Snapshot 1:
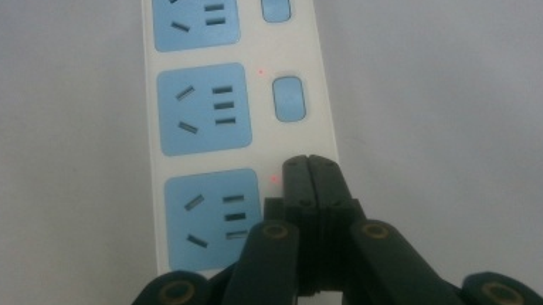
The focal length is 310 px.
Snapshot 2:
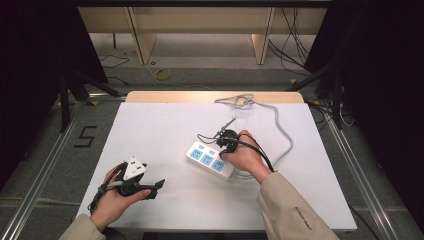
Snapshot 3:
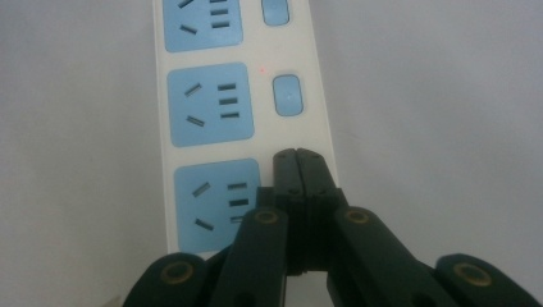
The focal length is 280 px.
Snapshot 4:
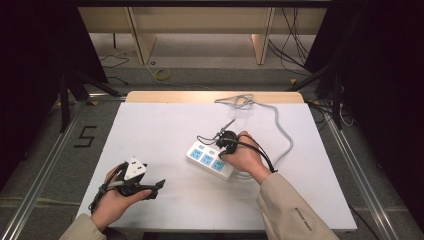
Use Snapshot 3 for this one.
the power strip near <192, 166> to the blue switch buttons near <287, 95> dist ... 4.9 centimeters.
